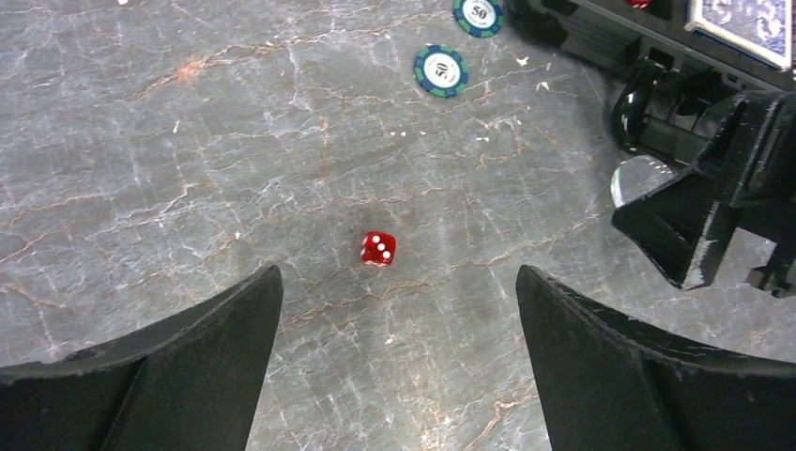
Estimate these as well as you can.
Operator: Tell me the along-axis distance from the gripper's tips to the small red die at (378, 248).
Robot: approximately 5.8 centimeters
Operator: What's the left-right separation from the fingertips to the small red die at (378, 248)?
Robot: left: 1.2 centimeters
